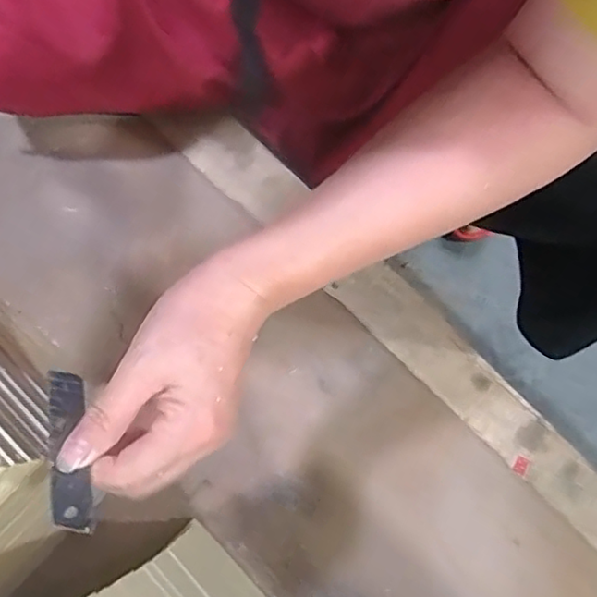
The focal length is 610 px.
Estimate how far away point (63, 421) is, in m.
0.278
